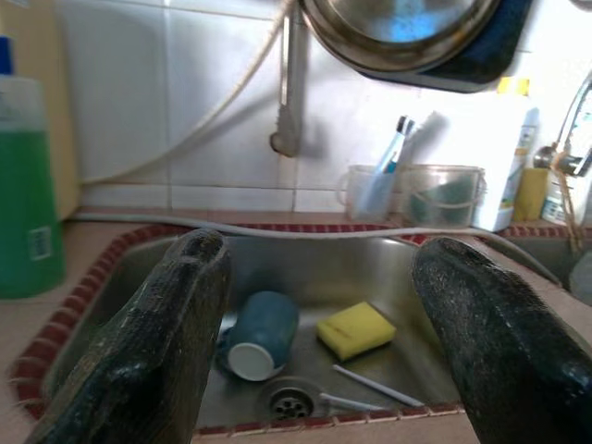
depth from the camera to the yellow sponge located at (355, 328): 20.2 inches.
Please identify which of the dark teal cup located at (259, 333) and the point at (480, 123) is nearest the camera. The dark teal cup located at (259, 333).
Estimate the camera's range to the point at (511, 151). 20.6 inches.
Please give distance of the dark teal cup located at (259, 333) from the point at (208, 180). 9.5 inches.
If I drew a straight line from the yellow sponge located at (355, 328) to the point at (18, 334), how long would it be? 15.0 inches.
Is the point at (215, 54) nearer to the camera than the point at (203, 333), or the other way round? The point at (203, 333).
